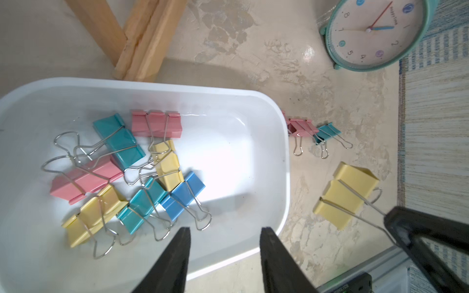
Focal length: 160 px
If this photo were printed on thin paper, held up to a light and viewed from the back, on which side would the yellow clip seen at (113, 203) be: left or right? Right
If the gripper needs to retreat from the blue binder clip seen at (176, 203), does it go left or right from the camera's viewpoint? Right
